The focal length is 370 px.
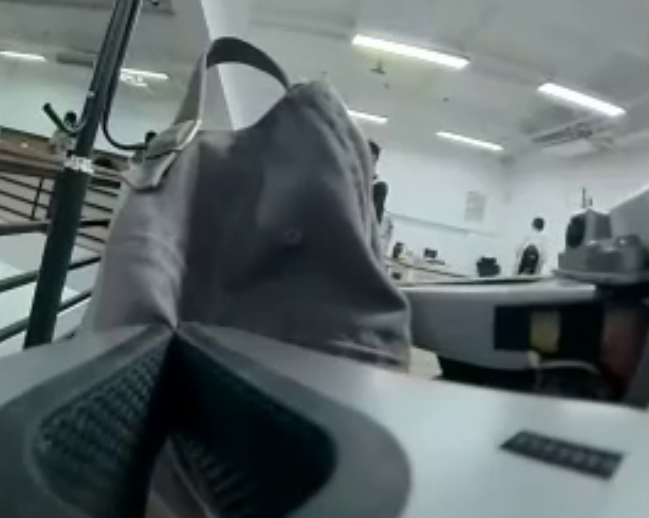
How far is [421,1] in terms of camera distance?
351.6cm

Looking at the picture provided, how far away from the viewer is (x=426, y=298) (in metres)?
0.173

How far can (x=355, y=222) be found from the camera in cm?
14.5

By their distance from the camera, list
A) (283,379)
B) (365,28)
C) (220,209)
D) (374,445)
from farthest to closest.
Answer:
1. (365,28)
2. (220,209)
3. (283,379)
4. (374,445)

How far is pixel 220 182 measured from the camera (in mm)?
133

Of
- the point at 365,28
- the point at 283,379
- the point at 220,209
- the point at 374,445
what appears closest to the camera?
the point at 374,445

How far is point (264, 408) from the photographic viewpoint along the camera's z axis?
83 mm

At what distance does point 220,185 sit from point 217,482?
0.096 m

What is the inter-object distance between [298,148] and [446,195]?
7219mm

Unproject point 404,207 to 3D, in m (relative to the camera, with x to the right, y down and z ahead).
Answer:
(1.381, -0.845, 6.757)

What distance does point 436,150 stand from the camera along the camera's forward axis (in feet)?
22.315

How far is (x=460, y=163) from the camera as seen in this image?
274.07 inches

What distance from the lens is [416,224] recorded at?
688.7 centimetres

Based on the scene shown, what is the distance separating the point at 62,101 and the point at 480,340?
239.33 inches

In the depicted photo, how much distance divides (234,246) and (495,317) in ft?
0.344

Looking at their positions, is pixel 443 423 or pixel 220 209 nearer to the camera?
pixel 443 423

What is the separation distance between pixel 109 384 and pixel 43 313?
0.610 metres

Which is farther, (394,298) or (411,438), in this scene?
(394,298)

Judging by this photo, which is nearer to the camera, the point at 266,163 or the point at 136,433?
the point at 136,433

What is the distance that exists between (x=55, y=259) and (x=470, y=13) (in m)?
4.588

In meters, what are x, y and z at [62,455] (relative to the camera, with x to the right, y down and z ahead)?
(-0.047, 0.043, 0.062)

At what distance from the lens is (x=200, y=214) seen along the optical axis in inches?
5.16

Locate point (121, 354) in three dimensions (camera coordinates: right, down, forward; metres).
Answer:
(-0.048, 0.027, 0.087)
